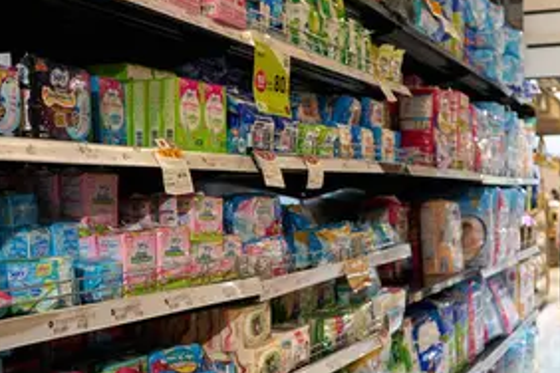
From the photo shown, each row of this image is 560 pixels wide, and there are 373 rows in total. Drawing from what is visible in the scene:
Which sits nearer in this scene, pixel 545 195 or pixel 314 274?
pixel 314 274

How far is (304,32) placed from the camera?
2.55 meters

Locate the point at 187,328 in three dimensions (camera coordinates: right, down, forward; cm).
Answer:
(-24, 38, 220)

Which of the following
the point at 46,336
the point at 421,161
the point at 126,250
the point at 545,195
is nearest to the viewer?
the point at 46,336

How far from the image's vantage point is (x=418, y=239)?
3.89 meters

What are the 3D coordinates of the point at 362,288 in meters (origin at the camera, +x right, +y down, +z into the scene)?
(0.30, 0.38, 3.03)

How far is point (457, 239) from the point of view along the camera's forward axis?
13.1 feet

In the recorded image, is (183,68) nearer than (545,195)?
Yes

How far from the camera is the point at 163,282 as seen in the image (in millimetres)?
1899

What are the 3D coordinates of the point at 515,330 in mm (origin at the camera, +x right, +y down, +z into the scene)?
(1564, 955, 5336)

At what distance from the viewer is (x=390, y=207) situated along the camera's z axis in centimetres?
351

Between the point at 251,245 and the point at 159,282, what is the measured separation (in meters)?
0.44

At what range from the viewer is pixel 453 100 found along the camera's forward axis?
13.1 ft

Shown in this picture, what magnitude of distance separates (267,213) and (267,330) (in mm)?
358

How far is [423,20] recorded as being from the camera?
3613mm

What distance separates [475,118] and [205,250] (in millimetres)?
2713

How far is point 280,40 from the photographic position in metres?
2.38

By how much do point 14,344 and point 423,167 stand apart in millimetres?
2287

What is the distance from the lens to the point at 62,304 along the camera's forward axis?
164cm

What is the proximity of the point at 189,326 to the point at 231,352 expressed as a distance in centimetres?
13

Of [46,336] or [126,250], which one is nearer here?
[46,336]

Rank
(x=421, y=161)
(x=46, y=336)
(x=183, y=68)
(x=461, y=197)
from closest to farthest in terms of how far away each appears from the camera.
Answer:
(x=46, y=336) → (x=183, y=68) → (x=421, y=161) → (x=461, y=197)

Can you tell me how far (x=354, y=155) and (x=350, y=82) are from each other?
0.32m
